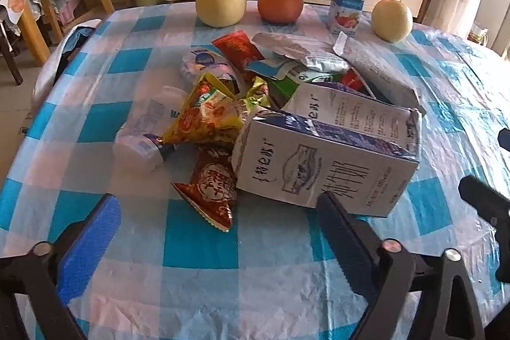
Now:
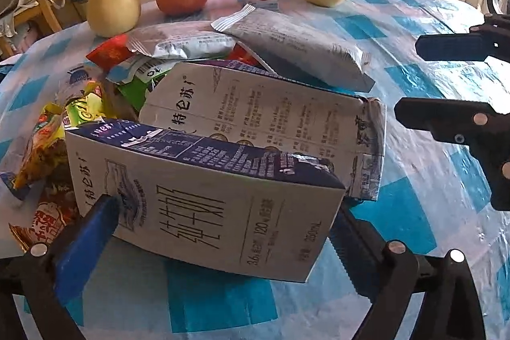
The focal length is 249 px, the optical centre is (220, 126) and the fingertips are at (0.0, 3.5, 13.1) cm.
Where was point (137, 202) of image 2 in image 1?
[313, 173]
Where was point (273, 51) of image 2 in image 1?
[371, 79]
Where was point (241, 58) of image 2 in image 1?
[353, 80]
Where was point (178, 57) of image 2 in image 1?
[317, 70]
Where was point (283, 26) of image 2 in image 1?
[374, 59]
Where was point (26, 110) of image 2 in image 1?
[133, 76]
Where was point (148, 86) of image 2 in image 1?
[300, 87]
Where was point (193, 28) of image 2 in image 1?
[318, 47]
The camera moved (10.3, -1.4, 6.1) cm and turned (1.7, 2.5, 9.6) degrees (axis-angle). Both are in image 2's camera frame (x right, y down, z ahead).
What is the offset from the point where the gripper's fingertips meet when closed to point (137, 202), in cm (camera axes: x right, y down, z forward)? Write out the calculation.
Match in image 1: (313, 173)
Lens distortion: too large to triangulate
Depth ~ 9.8 cm
Right of the camera ~ -3.5 cm
Down from the camera ~ 3.2 cm
From the fingertips = (right, down, depth) - fingertips = (-3.5, 3.2, 9.8) - (0.0, 3.5, 13.1) = (-3.5, -0.3, -3.3) cm
Would closing now pinch that exact spot? maybe
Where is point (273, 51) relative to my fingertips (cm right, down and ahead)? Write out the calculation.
Match in image 1: (371, 79)
Lens distortion: too large to triangulate
Depth ~ 18.2 cm
Right of the camera ~ 4.1 cm
Down from the camera ~ -5.8 cm
From the fingertips = (right, down, depth) - fingertips = (4.1, -5.8, 18.2) - (0.0, 3.5, 13.1) = (4.1, -9.3, 5.1) cm
Would closing now pinch that exact spot? no
